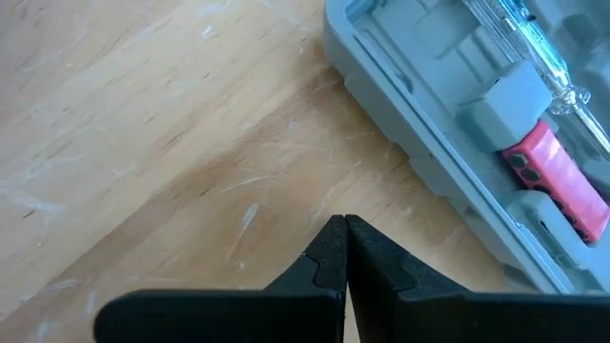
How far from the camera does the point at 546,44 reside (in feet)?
0.392

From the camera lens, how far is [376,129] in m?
0.121

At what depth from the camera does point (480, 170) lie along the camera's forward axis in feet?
0.391

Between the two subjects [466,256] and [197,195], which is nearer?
[197,195]

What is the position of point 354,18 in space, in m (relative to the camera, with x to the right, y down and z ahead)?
(0.017, -0.058, 0.113)

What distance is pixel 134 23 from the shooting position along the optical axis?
0.101 metres

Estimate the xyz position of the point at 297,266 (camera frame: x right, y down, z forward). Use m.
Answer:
(-0.002, 0.020, 0.067)

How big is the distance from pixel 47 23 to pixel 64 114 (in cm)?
2.9

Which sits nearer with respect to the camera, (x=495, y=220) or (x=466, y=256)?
(x=495, y=220)

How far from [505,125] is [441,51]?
3.7 centimetres

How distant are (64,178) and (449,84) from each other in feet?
0.448

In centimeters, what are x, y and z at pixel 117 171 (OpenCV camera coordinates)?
(-6.1, -0.1, 9.8)

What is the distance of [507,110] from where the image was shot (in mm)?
107

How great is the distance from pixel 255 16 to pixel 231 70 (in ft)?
0.073

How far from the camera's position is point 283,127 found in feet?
0.367

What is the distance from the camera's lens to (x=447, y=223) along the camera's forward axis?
0.127m

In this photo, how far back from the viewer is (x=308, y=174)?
0.113 metres

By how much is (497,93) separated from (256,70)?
8.5 cm

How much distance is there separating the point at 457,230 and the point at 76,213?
13.9cm

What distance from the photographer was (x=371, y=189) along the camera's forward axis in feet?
0.391
